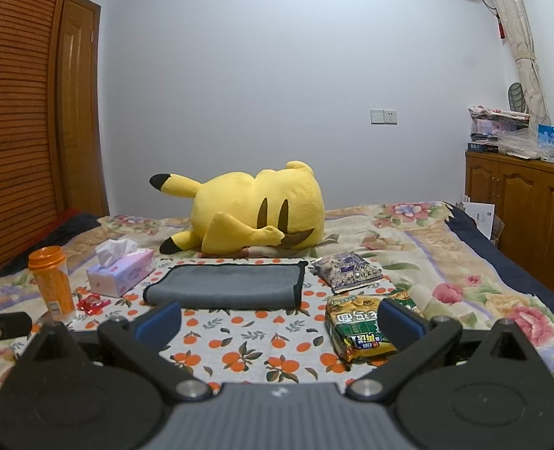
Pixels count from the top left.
Estimate the distance from the camera to the spot at pixel (x=200, y=267). Answer in m. Leave out the unit. 0.68
Nearer to camera: the spot at pixel (x=476, y=183), or the spot at pixel (x=293, y=260)? spot at pixel (x=293, y=260)
Which one's nearer, the spot at pixel (x=386, y=352) or the spot at pixel (x=246, y=117)? spot at pixel (x=386, y=352)
